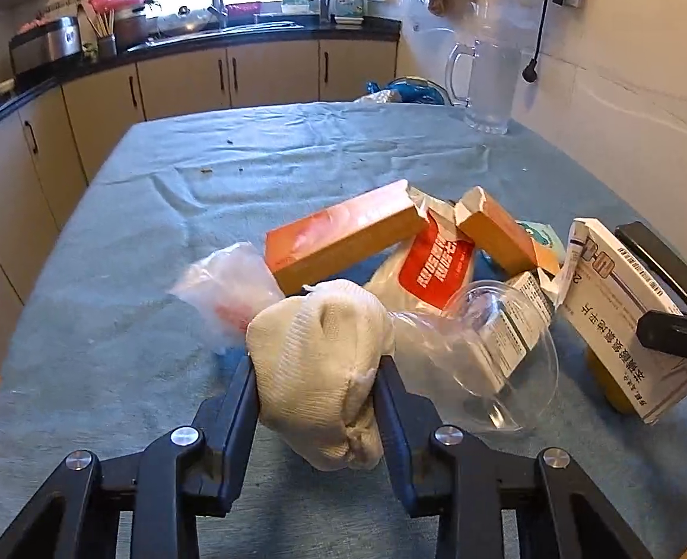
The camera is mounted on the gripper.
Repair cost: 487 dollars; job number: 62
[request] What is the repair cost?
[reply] 487 dollars
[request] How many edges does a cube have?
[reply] 12 edges
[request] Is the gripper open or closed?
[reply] Closed on an object
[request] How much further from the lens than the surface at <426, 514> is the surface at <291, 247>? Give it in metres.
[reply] 0.16 metres
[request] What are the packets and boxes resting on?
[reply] A blue cloth
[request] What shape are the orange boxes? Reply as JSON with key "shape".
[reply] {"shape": "rectangular box"}
